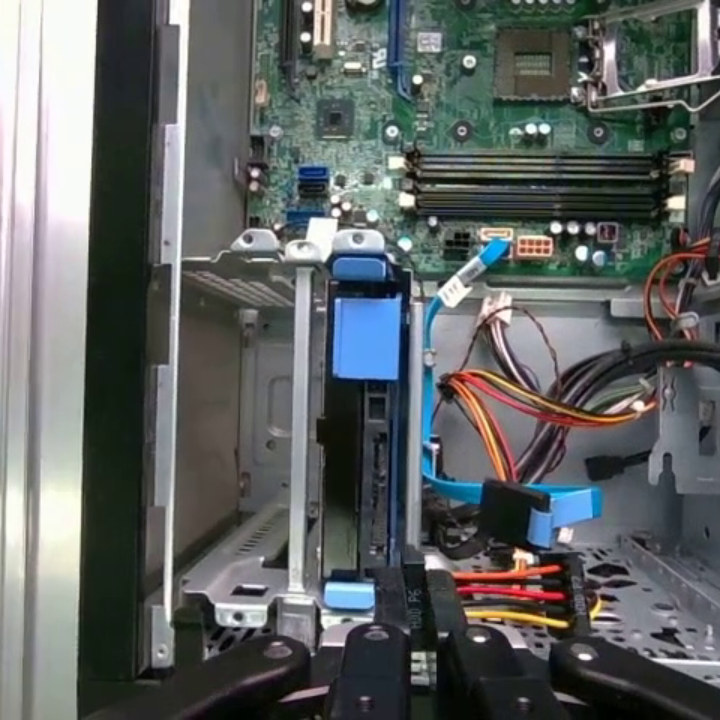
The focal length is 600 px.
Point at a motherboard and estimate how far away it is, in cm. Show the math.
Location: (431, 123)
Endpoints: (253, 134), (689, 141)
Span in pixels = sqrt((689 - 253)^2 + (141 - 134)^2) = 436 px
True span: about 24.2 cm
Depth = focal length * true span / span in pixels = 600 * 24.2 / 436 = 33.3 cm
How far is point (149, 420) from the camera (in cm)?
18.3
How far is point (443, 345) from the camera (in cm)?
34.0
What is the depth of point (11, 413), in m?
0.364
